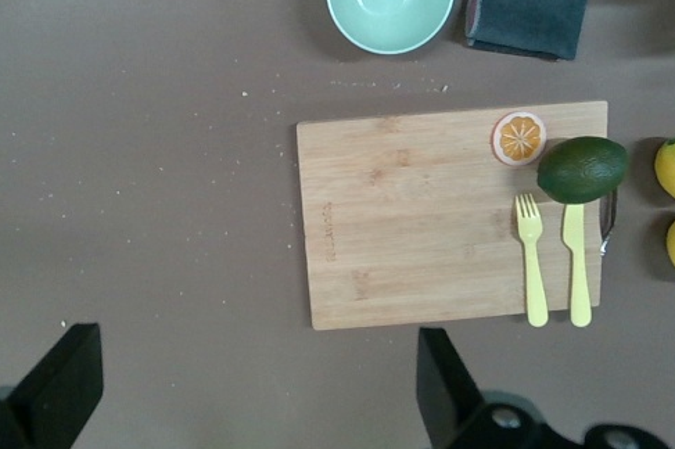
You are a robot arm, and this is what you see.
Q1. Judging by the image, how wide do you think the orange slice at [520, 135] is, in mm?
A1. 55 millimeters

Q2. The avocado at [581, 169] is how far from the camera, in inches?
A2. 20.2 inches

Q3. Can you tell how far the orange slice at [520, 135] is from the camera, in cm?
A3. 55.8 centimeters

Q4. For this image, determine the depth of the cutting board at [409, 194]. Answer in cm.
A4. 57.4 centimeters

